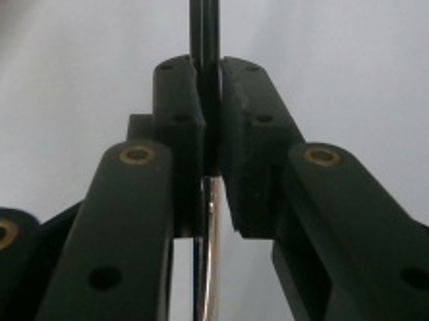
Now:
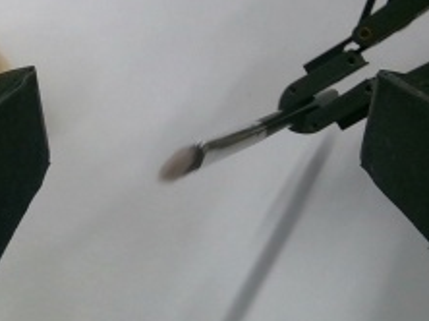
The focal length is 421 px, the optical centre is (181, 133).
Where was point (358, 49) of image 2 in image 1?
moved
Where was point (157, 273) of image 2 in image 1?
hidden
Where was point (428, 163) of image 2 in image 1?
on the gripper
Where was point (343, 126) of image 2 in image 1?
moved
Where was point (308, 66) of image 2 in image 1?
moved
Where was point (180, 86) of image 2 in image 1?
out of view
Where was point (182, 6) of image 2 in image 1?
out of view
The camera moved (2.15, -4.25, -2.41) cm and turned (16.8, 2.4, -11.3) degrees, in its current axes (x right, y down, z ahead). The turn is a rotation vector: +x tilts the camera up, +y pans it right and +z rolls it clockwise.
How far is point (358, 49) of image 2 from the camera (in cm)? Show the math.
Same point in image 1: it moved, so can't triangulate
Depth by eye ≈ 17.2 cm
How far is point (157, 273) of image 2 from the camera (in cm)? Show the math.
Same point in image 1: hidden, so can't triangulate
Depth by eye ≈ 21.4 cm
